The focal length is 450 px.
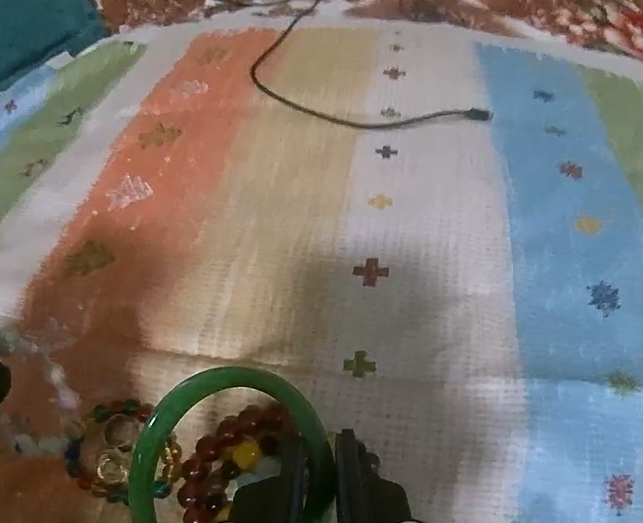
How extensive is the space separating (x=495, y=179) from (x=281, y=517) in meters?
0.278

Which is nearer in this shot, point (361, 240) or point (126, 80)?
point (361, 240)

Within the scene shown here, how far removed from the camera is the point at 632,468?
0.170m

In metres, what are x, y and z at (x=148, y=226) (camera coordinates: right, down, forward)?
(-0.119, -0.027, 0.298)

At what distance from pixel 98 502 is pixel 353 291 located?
0.583ft

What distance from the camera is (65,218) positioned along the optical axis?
1.026 ft

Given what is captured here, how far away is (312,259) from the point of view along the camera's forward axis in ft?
0.873

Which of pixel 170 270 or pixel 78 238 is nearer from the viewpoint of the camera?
pixel 170 270

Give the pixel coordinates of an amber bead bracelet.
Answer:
(115, 459)

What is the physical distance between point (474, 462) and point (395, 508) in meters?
0.122

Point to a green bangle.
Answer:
(232, 376)

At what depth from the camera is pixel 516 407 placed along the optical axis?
0.643ft

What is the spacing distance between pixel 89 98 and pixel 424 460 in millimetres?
476

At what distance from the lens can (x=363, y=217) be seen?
284mm

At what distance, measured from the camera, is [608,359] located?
0.678 ft

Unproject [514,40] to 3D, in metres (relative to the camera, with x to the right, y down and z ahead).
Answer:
(0.218, -0.267, 0.451)

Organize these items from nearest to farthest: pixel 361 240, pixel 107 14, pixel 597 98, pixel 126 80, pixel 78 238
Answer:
pixel 361 240 < pixel 78 238 < pixel 597 98 < pixel 126 80 < pixel 107 14

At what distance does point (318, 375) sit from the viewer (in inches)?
8.65

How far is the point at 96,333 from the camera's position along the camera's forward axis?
24.6cm
